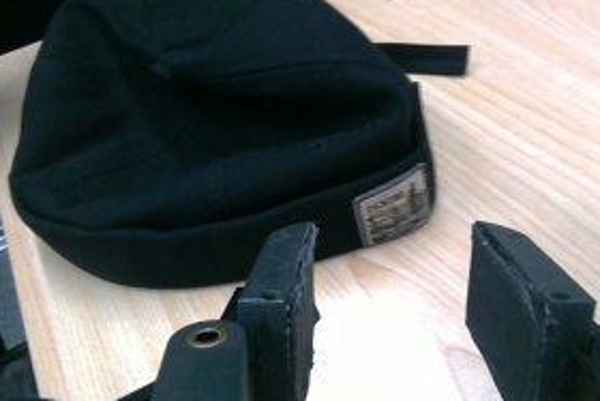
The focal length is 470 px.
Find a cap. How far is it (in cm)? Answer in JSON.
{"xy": [221, 123], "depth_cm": 19.1}
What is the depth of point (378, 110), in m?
0.178
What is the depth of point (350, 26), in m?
0.197
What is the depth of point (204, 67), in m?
0.185
